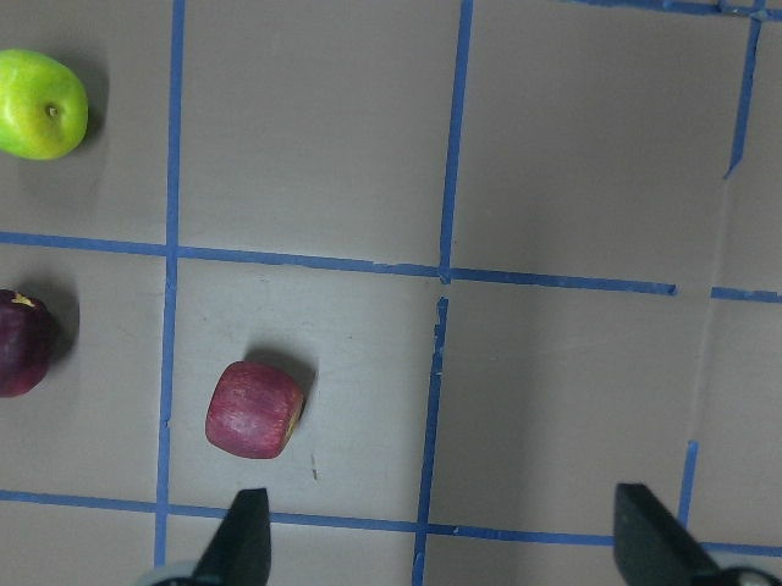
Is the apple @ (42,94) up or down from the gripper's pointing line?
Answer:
You'd move up.
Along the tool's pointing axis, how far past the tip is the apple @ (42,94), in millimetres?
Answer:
Approx. 289 mm.
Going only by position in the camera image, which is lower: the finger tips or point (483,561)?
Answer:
Point (483,561) is lower in the camera image.
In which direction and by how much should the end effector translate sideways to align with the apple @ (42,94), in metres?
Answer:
Probably 0.282 m left.
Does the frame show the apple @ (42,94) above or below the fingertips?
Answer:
The apple @ (42,94) appears above the fingertips in the frame.
